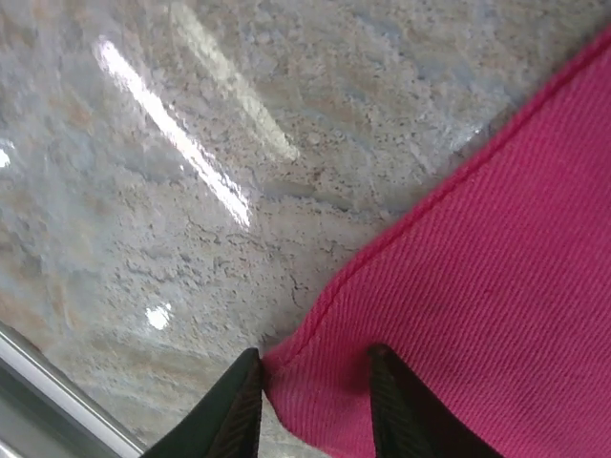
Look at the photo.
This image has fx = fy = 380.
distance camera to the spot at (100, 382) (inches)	4.4
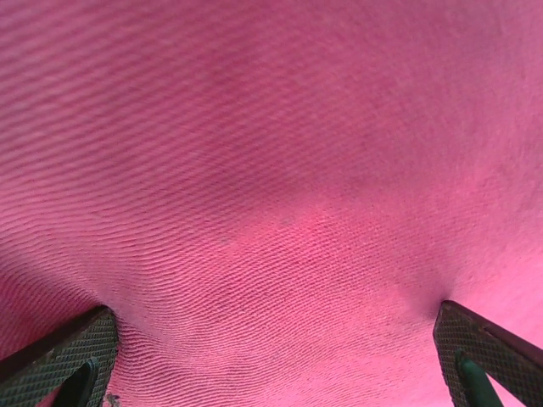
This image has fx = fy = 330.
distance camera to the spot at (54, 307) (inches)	3.2
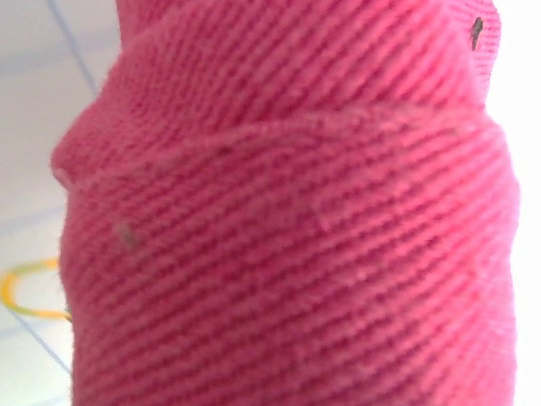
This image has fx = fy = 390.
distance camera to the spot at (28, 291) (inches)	8.7
